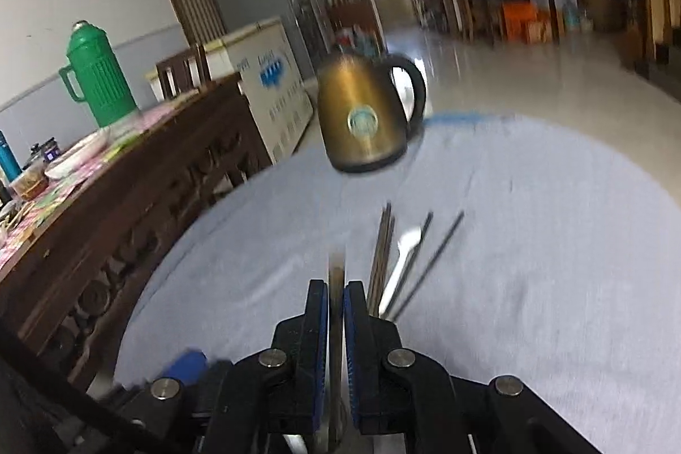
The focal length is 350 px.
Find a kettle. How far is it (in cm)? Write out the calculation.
Location: (367, 130)
Endpoints: (371, 60), (371, 169)
Apparent size = 169 - 60 = 109 px
Physical size ≈ 19.3 cm
Depth = focal length · physical size / apparent size = 350 · 19.3 / 109 = 62.0 cm
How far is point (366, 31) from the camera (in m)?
3.879
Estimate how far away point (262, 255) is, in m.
0.516
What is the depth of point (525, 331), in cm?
28.7
